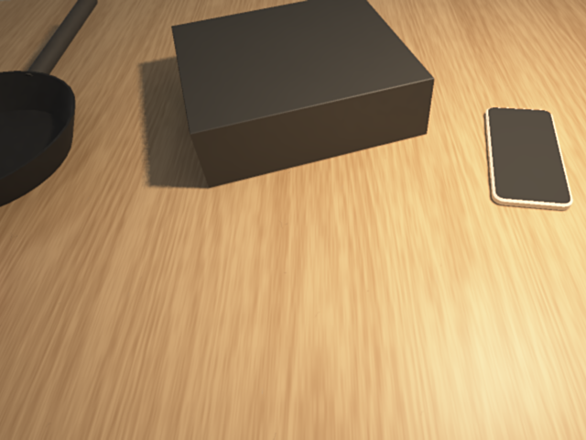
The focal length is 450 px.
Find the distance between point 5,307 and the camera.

42.5 cm

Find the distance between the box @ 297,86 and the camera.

47.6 cm

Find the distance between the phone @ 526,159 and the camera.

46.1 cm

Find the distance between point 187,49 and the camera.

55.0 cm

